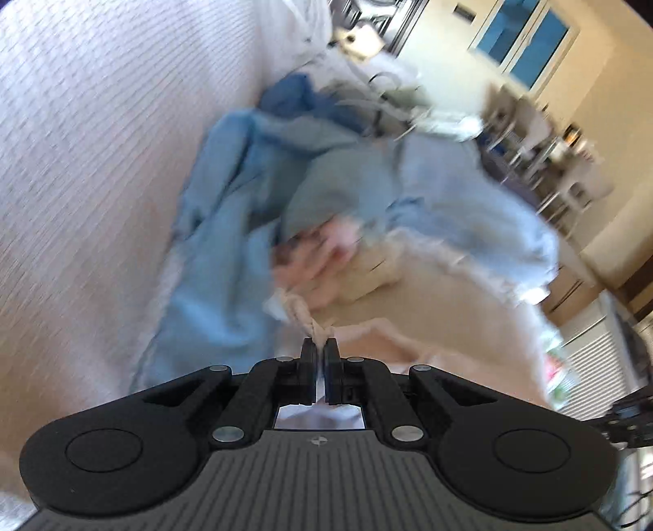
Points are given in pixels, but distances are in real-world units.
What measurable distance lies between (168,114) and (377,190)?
0.204 m

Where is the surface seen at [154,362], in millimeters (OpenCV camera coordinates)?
(-107, 58, 176)

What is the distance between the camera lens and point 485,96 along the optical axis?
104.40 inches

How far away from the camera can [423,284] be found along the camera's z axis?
353mm

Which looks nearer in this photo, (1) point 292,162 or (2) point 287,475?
(2) point 287,475

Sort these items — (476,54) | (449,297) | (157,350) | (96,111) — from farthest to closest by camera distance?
(476,54) → (449,297) → (157,350) → (96,111)

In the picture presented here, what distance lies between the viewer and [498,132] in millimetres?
2439

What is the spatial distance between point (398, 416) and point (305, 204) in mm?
214

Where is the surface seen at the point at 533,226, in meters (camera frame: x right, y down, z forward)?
(0.368, -0.080, 0.419)

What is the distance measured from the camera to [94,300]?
0.428ft

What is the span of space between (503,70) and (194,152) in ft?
12.591

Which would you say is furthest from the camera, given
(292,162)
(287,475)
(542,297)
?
(542,297)

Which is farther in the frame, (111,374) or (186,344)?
(186,344)

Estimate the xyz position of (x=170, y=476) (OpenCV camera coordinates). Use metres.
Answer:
(-0.027, 0.038, 0.043)

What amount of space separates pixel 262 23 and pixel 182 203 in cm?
41.2

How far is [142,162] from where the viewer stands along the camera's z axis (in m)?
0.164

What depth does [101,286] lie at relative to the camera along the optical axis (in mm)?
135

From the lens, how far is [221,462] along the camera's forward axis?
0.049 meters

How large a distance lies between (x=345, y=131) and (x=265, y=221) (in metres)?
0.145

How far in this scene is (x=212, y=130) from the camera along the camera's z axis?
0.237 m

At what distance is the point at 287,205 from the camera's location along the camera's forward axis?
0.263 m

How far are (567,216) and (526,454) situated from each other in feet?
10.835

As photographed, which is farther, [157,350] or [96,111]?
[157,350]
